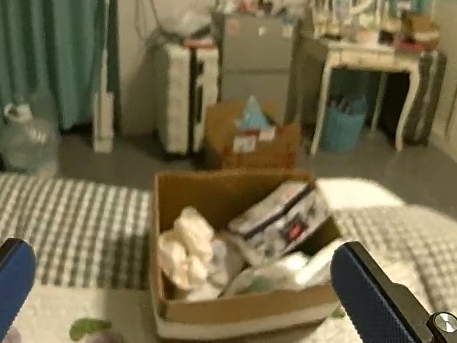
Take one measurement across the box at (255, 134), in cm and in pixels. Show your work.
Real size ≈ 47.3 cm
Edge pixels: (205, 134), (300, 134)
Size in pixels = 300 - 205 = 95 px
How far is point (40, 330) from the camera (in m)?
0.36
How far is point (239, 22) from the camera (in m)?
1.74
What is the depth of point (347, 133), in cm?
204.2
